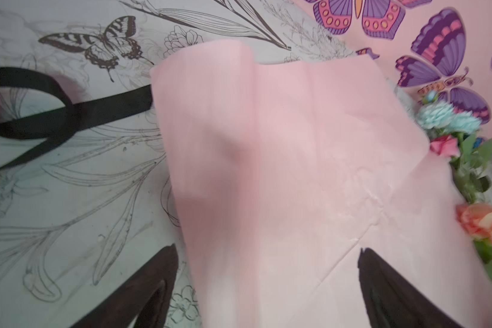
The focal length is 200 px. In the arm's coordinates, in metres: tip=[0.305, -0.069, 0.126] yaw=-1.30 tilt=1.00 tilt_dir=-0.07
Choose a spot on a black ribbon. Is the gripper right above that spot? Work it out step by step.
Black ribbon: at (56, 124)
Spot straight below the gripper: (206, 256)
Error right in the picture ≈ -0.137 m
Error up in the picture ≈ 0.094 m
Picture right, in the arm's axes = (cos(yaw), sin(yaw)) = (cos(-1.30), sin(-1.30)) = (0.267, -0.964)
Picture up, in the arm's axes = (-sin(yaw), cos(yaw)) = (0.964, 0.267)
Move = error right * picture right + error up * picture up = -0.137 * (0.267, -0.964) + 0.094 * (0.964, 0.267) = (0.054, 0.157) m
New position = tip + move = (0.305, -0.069) + (0.054, 0.157) = (0.359, 0.088) m
Distance to move = sqrt(0.054^2 + 0.157^2) = 0.166 m
Lined up (within 0.02 m)? 0.166 >= 0.02, so no
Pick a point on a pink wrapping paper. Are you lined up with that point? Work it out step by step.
Pink wrapping paper: at (308, 175)
Spot straight below the gripper: (206, 256)
Error right in the picture ≈ 0.127 m
Error up in the picture ≈ 0.089 m
Picture right, in the arm's axes = (cos(yaw), sin(yaw)) = (cos(-1.30), sin(-1.30)) = (0.267, -0.964)
Picture up, in the arm's axes = (-sin(yaw), cos(yaw)) = (0.964, 0.267)
Move = error right * picture right + error up * picture up = 0.127 * (0.267, -0.964) + 0.089 * (0.964, 0.267) = (0.120, -0.099) m
New position = tip + move = (0.305, -0.069) + (0.120, -0.099) = (0.425, -0.168) m
Distance to move = sqrt(0.120^2 + (-0.099)^2) = 0.156 m
Lined up (within 0.02 m)? 0.156 >= 0.02, so no
